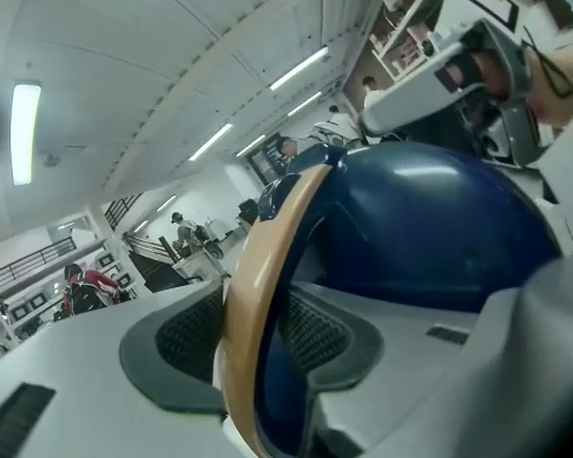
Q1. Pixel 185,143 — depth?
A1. 3.05 m

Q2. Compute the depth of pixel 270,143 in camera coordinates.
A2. 5.04 m

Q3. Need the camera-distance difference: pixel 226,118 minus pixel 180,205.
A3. -1.38 m

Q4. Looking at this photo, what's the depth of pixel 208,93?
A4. 2.05 m

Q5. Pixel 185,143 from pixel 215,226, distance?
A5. 2.70 m

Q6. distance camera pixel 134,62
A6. 0.80 m

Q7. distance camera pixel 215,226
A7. 5.10 m

